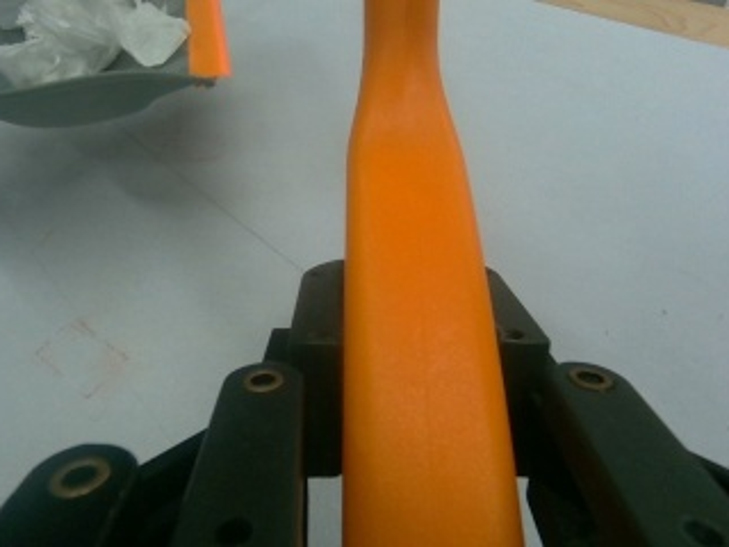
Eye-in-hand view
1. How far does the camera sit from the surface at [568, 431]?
65 mm
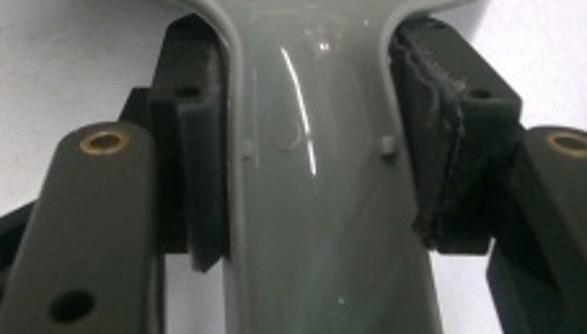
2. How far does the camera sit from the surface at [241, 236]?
90 mm
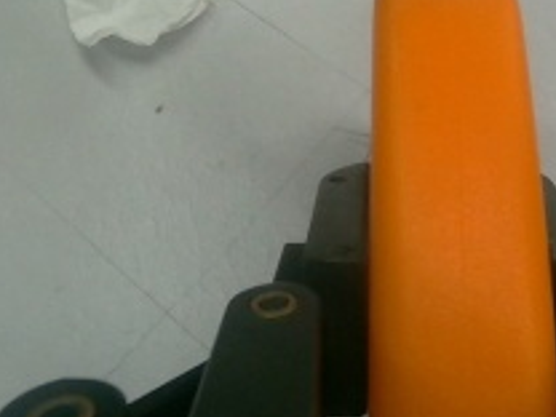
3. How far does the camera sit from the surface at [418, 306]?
70 mm
